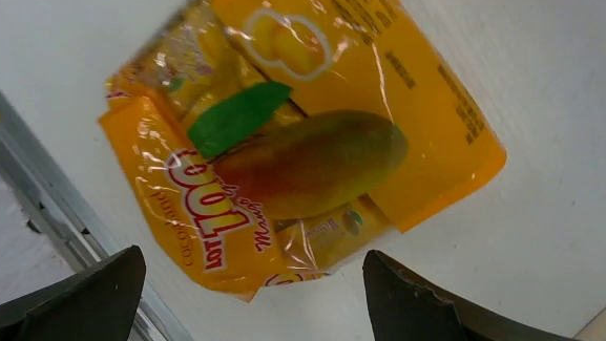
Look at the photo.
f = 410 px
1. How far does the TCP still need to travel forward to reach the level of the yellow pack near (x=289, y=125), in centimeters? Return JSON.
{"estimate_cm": 5}
